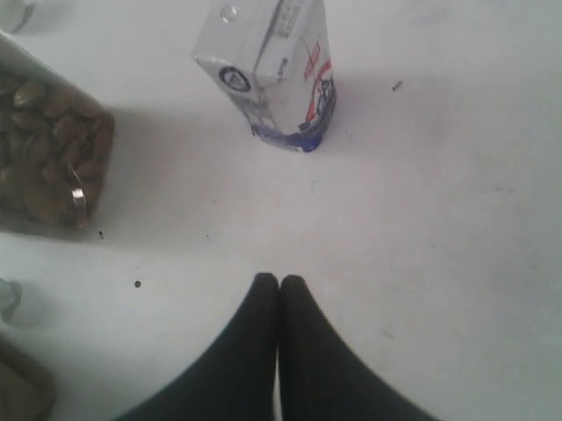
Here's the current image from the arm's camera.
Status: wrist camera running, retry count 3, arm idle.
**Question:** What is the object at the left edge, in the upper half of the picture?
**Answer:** It is a clear container filled with brown nuts that look like almonds.

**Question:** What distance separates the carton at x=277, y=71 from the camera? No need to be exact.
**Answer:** Roughly 17cm.

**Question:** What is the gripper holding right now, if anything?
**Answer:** Nothing

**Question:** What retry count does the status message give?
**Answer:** 3 retries

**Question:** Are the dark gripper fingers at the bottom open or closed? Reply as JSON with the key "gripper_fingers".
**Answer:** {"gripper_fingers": "closed"}

